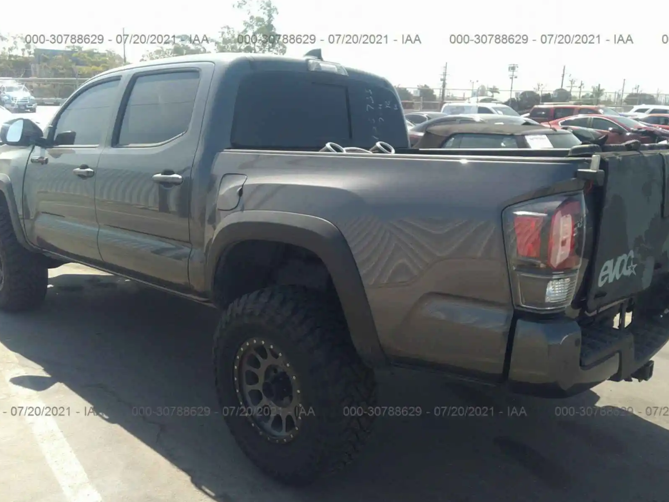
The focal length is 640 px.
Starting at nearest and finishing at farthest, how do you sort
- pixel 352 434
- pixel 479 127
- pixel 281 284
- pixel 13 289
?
pixel 352 434, pixel 281 284, pixel 13 289, pixel 479 127

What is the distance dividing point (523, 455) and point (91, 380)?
2.70 meters

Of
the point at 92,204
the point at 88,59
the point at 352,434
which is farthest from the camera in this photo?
the point at 88,59

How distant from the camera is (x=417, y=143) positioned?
1146 cm

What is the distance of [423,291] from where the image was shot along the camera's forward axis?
96.8 inches

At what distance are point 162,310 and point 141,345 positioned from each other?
0.85m

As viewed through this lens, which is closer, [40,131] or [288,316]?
[288,316]

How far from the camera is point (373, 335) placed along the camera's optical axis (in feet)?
8.64

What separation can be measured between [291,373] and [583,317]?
1241mm

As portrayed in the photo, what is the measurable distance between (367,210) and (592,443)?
195 centimetres

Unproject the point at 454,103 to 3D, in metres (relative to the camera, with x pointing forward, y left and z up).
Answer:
(27.40, -5.16, 6.34)

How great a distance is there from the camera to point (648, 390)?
4093 millimetres

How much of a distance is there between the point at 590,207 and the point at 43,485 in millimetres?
2709

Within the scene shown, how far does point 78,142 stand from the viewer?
452 centimetres

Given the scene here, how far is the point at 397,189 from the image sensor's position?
251cm

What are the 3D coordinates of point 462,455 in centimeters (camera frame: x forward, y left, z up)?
(333, -67, -107)

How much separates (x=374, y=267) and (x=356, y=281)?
10 centimetres

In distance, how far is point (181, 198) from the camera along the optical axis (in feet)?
11.3

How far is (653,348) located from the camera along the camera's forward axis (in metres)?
2.84

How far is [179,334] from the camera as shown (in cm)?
501

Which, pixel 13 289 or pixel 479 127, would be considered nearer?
pixel 13 289

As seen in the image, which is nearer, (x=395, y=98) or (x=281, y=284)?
(x=281, y=284)

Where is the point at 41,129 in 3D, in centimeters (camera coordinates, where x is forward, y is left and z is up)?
(473, 217, 90)
